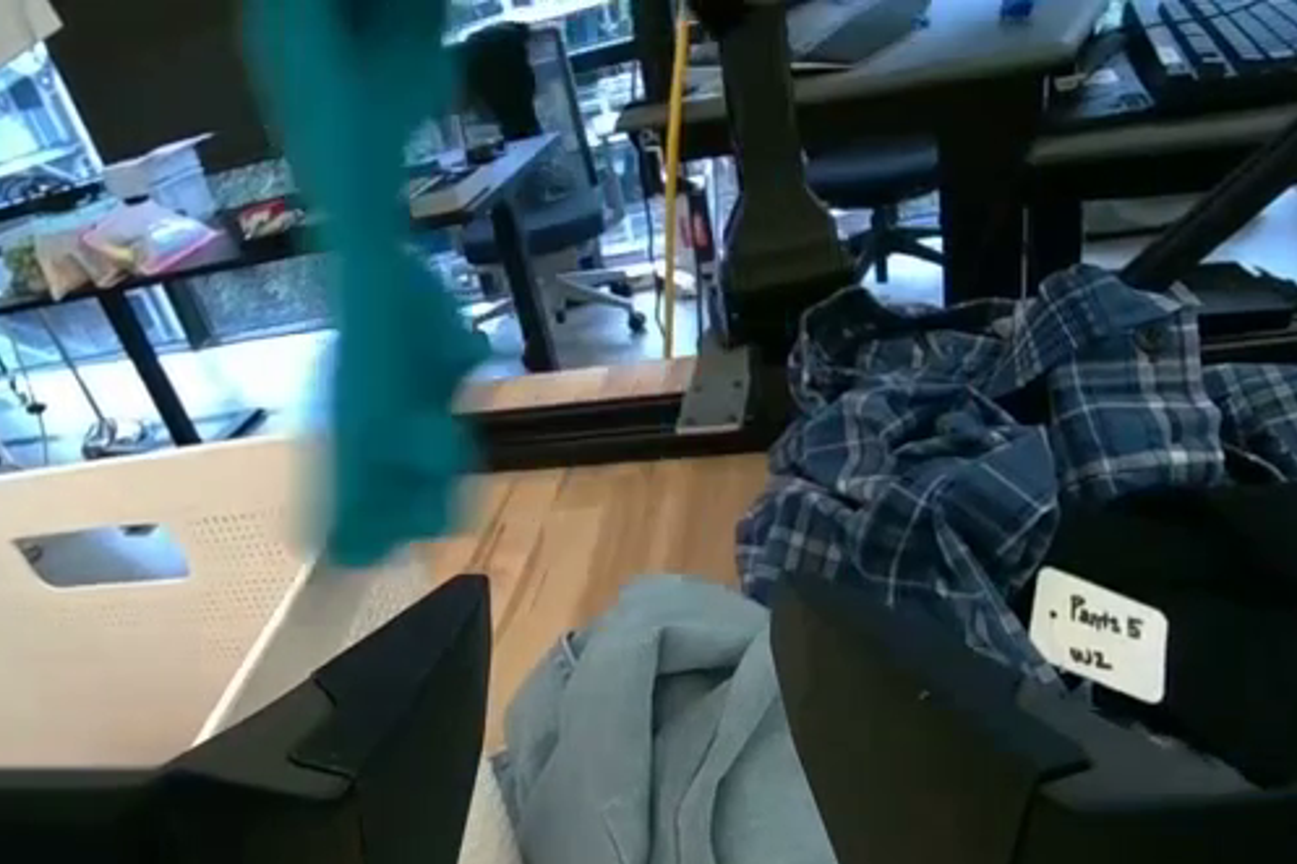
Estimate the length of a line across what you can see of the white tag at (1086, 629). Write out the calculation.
True size ≈ 5.3 cm
Edges: (1034, 609), (1165, 661)
Size in pixels = √((1165 - 1034)² + (661 - 609)²) = 141 px
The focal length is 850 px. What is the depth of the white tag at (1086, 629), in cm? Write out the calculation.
Depth = focal length × true size / size in pixels = 850 × 5.3 / 141 = 32.0 cm
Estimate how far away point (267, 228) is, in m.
2.11
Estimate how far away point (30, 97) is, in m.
3.37
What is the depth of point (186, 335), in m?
3.57
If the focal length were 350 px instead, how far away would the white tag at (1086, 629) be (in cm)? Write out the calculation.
Depth = focal length × true size / size in pixels = 350 × 5.3 / 141 = 13.2 cm
